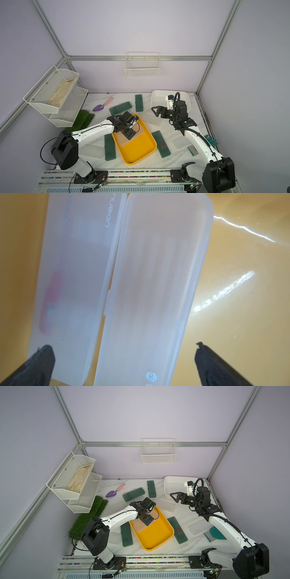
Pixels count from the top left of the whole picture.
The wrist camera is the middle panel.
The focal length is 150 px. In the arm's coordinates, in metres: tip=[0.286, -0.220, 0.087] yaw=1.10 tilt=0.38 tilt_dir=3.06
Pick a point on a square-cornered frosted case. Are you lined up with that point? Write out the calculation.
Square-cornered frosted case: at (77, 277)
Where the gripper would land: (135, 319)
Offset right in the image ≈ -0.057 m
Offset up in the image ≈ 0.037 m
Image right, in the arm's axes = (cos(yaw), sin(yaw)) = (cos(1.10), sin(1.10)) = (0.454, 0.891)
Image up, in the arm's axes = (-sin(yaw), cos(yaw)) = (-0.891, 0.454)
Move = offset right × image right + offset up × image up = -0.057 × (0.454, 0.891) + 0.037 × (-0.891, 0.454) = (-0.059, -0.034) m
Goal = tip + move = (0.286, -0.220) + (-0.059, -0.034) = (0.227, -0.254) m
Distance to move = √((-0.059)² + (-0.034)²) = 0.068 m
Lined up (within 0.02 m)? 0.068 ≥ 0.02, so no
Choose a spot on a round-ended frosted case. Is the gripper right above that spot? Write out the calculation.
Round-ended frosted case: at (157, 281)
Where the gripper would land: (135, 319)
Offset right in the image ≈ 0.020 m
Offset up in the image ≈ 0.036 m
Image right, in the arm's axes = (cos(yaw), sin(yaw)) = (cos(1.10), sin(1.10)) = (0.454, 0.891)
Image up, in the arm's axes = (-sin(yaw), cos(yaw)) = (-0.891, 0.454)
Move = offset right × image right + offset up × image up = 0.020 × (0.454, 0.891) + 0.036 × (-0.891, 0.454) = (-0.023, 0.034) m
Goal = tip + move = (0.286, -0.220) + (-0.023, 0.034) = (0.263, -0.186) m
Distance to move = √((-0.023)² + 0.034²) = 0.041 m
Lined up (within 0.02 m)? 0.041 ≥ 0.02, so no
